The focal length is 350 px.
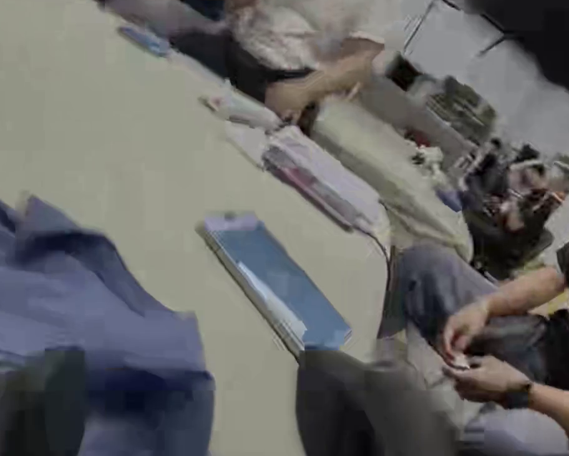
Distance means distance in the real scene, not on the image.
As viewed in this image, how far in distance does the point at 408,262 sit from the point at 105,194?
690 millimetres

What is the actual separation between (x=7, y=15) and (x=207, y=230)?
1.760 ft

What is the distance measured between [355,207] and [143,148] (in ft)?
1.102

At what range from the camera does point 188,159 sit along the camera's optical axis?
0.372m

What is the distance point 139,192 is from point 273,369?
17.8 centimetres

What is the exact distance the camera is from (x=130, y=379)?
0.152 meters

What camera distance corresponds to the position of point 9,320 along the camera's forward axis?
5.26 inches

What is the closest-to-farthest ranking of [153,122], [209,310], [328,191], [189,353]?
[189,353], [209,310], [153,122], [328,191]

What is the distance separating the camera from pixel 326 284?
352mm

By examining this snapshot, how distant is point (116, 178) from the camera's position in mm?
273

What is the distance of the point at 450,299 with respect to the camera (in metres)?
0.704

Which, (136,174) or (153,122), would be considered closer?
(136,174)

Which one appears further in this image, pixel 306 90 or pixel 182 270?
pixel 306 90

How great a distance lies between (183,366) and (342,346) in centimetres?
16.5

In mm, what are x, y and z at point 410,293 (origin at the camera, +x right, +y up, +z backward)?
(278, -142, -755)

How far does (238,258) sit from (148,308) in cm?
10.1

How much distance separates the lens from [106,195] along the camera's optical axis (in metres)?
0.250

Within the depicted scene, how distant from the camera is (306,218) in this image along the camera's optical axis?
1.421 feet

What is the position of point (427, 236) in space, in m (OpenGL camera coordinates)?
(0.599, -0.044, -1.433)

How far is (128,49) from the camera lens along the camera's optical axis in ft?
1.837

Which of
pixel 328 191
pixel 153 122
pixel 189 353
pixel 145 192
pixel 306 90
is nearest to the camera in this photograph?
pixel 189 353

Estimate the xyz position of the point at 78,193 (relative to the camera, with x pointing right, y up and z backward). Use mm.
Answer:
(-152, 24, -231)

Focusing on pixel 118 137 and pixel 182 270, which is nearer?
pixel 182 270
